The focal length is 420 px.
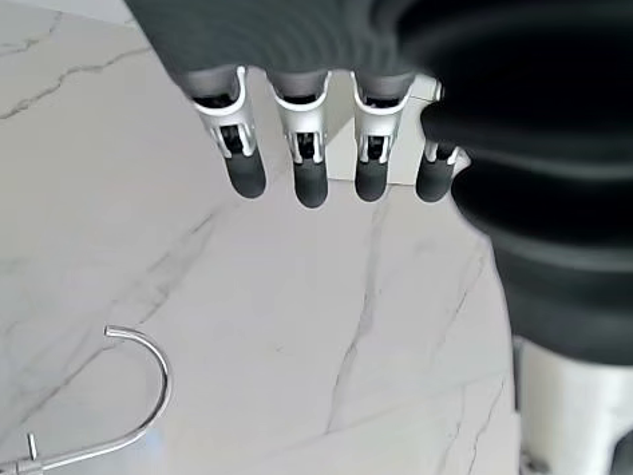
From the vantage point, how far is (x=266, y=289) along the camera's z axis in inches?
38.69

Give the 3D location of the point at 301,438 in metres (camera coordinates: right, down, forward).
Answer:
(-0.036, 0.453, 0.895)

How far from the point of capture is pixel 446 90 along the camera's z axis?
0.06 metres

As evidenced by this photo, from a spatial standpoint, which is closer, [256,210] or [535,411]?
[535,411]

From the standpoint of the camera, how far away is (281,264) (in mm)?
1022

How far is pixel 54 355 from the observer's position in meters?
0.79

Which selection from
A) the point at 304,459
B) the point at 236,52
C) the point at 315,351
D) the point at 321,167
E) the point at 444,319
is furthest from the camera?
the point at 444,319

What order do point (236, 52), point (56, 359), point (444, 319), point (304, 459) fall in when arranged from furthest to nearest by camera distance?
point (444, 319) → point (304, 459) → point (56, 359) → point (236, 52)

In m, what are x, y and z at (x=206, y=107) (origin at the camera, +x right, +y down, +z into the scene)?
(-0.034, -0.040, 0.139)

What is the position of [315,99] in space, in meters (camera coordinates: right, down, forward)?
(0.000, -0.045, 0.142)

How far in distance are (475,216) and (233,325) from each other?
35.84 inches

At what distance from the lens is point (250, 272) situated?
3.223 ft

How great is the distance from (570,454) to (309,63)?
0.308 feet

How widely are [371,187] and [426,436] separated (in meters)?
1.03

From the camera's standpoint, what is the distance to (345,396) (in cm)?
97.0

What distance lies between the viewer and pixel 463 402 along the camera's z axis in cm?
110.6

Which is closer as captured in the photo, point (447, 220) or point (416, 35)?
point (416, 35)

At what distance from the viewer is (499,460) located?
1.07 meters

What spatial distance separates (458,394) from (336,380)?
39.5 centimetres

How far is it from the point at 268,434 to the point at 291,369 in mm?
145

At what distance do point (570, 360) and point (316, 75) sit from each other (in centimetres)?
9.6

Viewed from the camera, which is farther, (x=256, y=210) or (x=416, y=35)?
(x=256, y=210)

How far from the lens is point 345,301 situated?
1.06 metres
